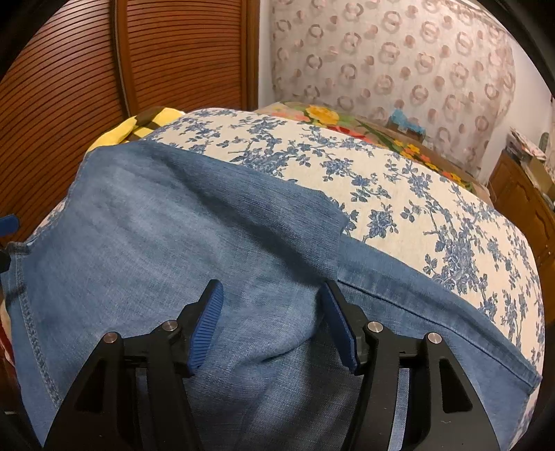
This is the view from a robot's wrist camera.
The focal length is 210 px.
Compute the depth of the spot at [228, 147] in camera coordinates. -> 24.8 centimeters
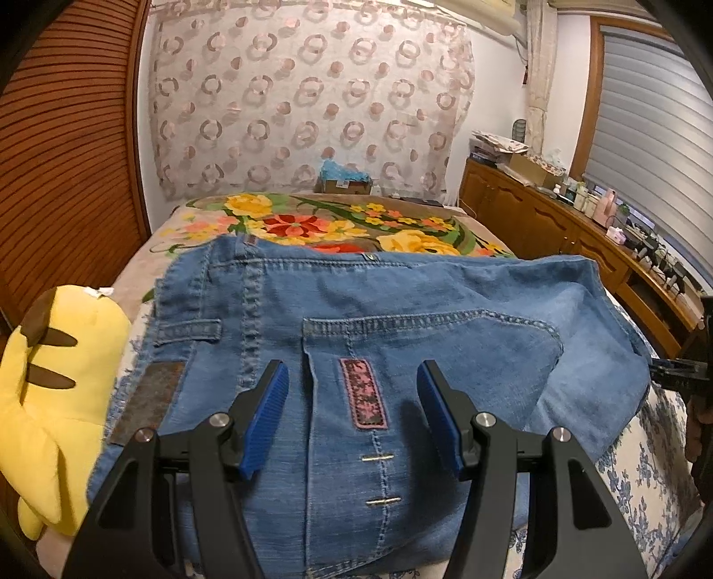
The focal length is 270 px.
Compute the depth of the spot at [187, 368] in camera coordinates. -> 14.2 centimeters
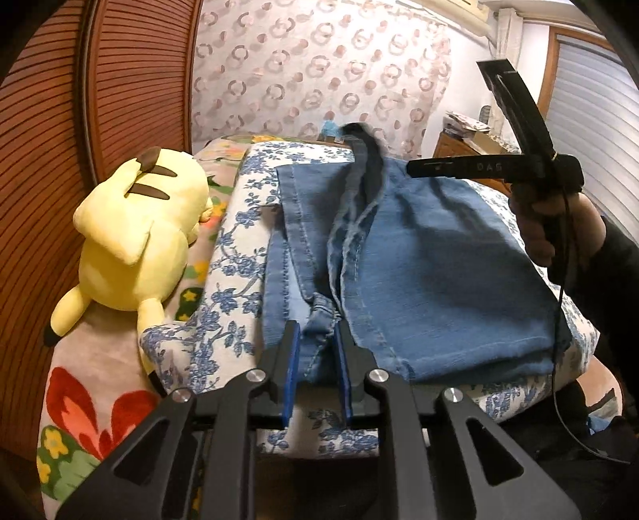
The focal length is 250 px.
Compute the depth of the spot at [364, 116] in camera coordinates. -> 184.2 centimeters
